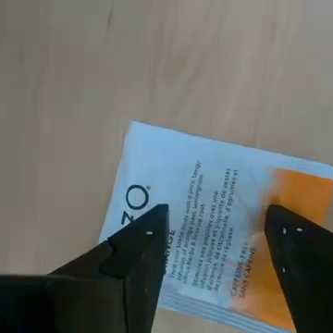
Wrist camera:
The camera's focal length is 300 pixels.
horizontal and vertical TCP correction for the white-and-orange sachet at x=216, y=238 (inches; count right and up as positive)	[+0.0, -0.1]
